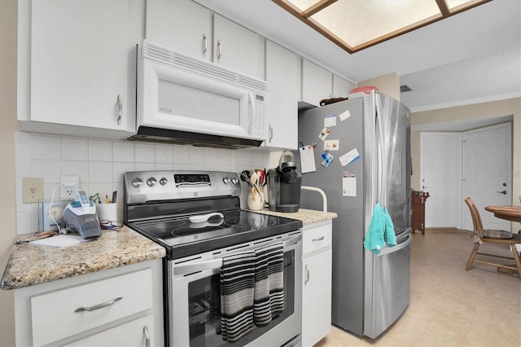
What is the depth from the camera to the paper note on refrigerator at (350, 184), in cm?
186.3
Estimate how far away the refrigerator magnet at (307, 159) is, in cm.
213.5
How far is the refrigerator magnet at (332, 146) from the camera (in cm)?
196.4
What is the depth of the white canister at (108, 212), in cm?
129.0
